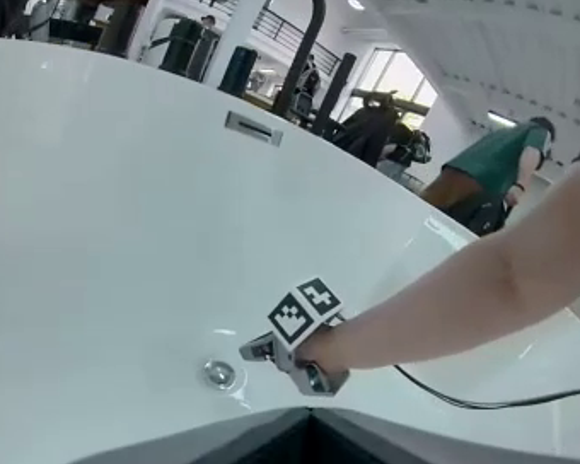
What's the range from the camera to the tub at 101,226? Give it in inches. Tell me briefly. The camera is separated from the tub at 101,226 by 14.3in.
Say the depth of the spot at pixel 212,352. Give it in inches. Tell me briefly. From the lens, the spot at pixel 212,352 is about 20.8in away.
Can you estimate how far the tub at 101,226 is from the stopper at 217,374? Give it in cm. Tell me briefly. From the stopper at 217,374 to the tub at 101,226 it is 38.1cm.
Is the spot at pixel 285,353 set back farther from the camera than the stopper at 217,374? No.
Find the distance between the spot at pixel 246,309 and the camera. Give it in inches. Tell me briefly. The spot at pixel 246,309 has a depth from the camera of 22.6in.
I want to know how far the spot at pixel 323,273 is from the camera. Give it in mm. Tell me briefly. Looking through the camera, the spot at pixel 323,273 is about 707mm away.
